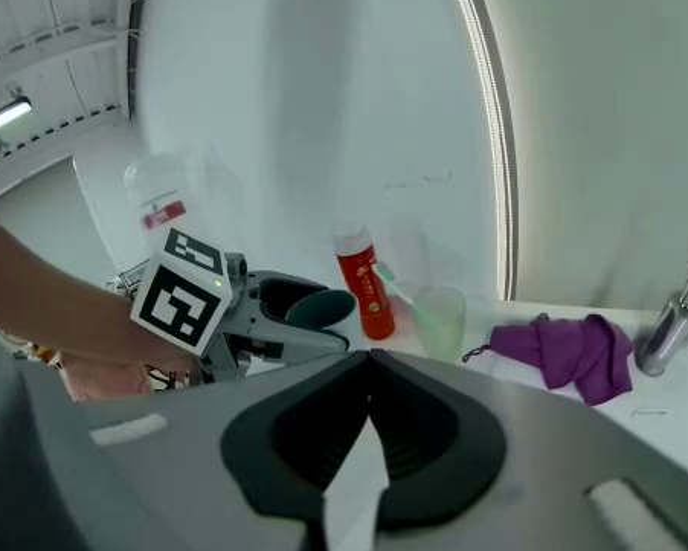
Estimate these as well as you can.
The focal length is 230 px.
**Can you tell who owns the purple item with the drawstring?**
No, I can't tell who owns it from the photo.

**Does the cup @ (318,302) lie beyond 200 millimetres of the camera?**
yes

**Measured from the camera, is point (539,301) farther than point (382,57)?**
yes

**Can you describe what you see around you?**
I see a white surface against a pale wall, holding several small objects including a red container with a white top and a crumpled purple fabric item. On the left, a person's arm is by another gripper that carries a block with black-and-white square markers. A lit strip curves down the wall behind the objects, and my own gripper's dark jaws are in the foreground.

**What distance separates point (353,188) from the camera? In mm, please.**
approx. 414 millimetres

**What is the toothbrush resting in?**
The toothbrush is resting in a translucent, pale green cup.

